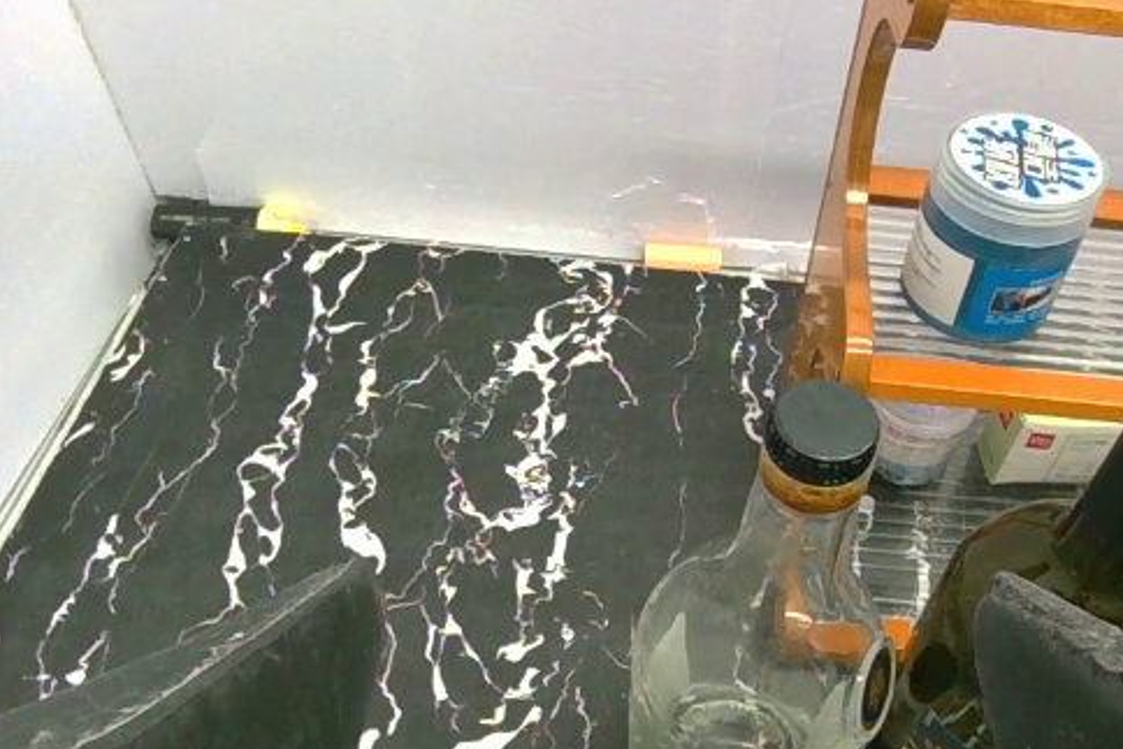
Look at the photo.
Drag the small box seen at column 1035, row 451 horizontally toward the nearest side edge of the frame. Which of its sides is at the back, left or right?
left

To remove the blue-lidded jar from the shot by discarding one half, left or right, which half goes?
right

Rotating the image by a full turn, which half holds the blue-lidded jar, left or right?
right

